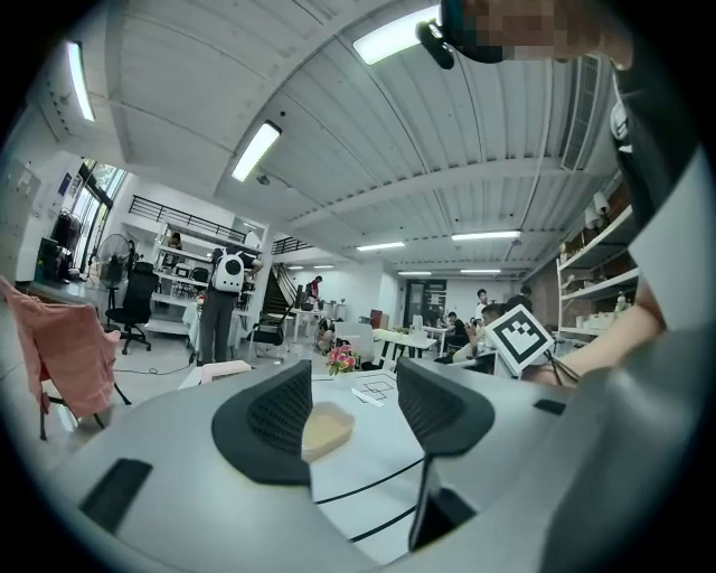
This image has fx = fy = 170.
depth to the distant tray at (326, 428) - 0.3 meters
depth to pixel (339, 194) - 2.6 meters
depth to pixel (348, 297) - 4.9 meters
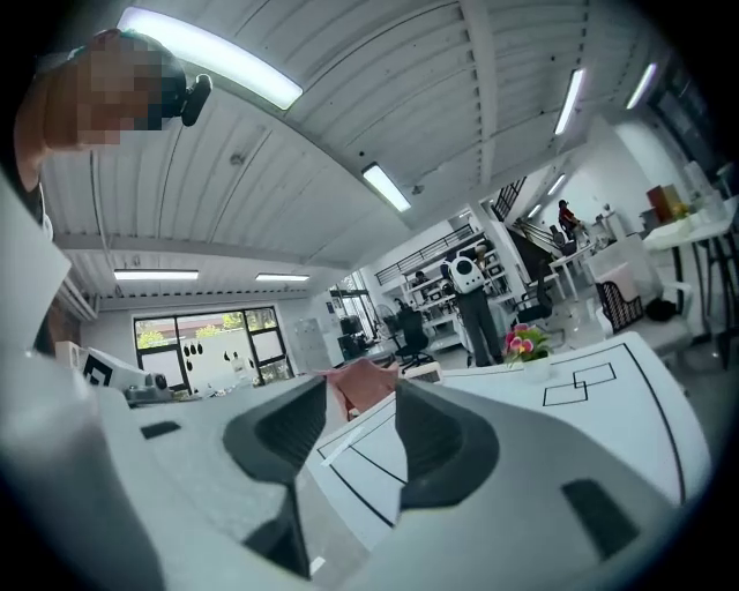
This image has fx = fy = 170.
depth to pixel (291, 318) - 4.5 meters
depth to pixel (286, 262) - 3.0 meters
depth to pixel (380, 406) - 0.6 meters
